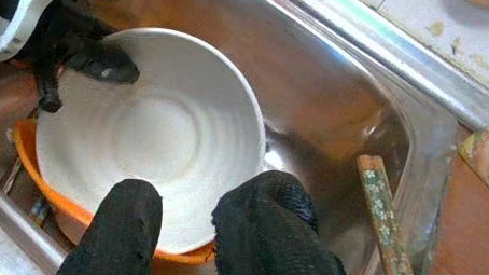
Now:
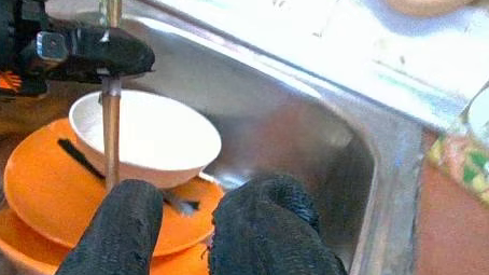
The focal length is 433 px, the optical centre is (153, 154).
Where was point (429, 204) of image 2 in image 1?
[453, 193]
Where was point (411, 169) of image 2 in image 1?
[444, 158]
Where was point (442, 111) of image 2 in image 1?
[481, 107]
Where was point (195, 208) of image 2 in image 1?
hidden
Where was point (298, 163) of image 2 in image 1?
[329, 132]
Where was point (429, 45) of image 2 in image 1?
[485, 39]
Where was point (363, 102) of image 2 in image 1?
[406, 85]
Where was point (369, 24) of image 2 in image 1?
[431, 6]
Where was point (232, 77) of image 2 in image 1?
[281, 35]
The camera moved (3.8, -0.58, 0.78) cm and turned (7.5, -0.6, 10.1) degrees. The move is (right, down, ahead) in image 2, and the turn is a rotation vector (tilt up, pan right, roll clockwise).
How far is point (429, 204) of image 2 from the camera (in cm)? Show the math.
Match in image 1: (453, 193)
Lens distortion: small
With the camera's turn undone = (453, 193) rotated by (-7.5, 0.6, -10.1) degrees = (471, 196)
Parallax in x = 471 − 429 = 42 px
Pixels from centre = 471 − 153 = 318 px
Depth = (focal length × move right − pixels from centre × move ahead) ÷ parallax = (433 × 3.8 − 318 × 0.78) ÷ 42 = (1645.4 − 248.04) ÷ 42 = 1397.36 ÷ 42 = 33.3 cm
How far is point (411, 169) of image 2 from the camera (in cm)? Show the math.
Match in image 1: (444, 158)
Lens distortion: small
With the camera's turn undone = (444, 158) rotated by (-7.5, 0.6, -10.1) degrees = (452, 163)
Parallax in x = 452 − 411 = 41 px
Pixels from centre = 452 − 153 = 299 px
Depth = (focal length × move right − pixels from centre × move ahead) ÷ parallax = (433 × 3.8 − 299 × 0.78) ÷ 41 = (1645.4 − 233.22) ÷ 41 = 1412.18 ÷ 41 = 34.4 cm
